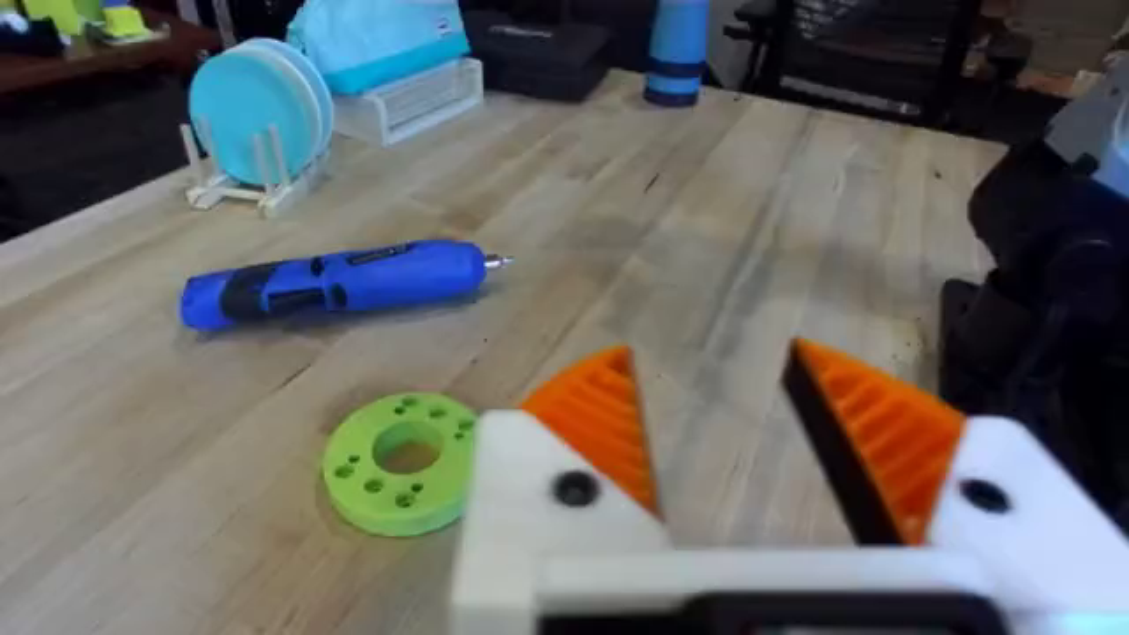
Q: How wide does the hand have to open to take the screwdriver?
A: 42mm
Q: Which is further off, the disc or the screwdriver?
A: The screwdriver
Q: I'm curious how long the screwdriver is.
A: 225mm
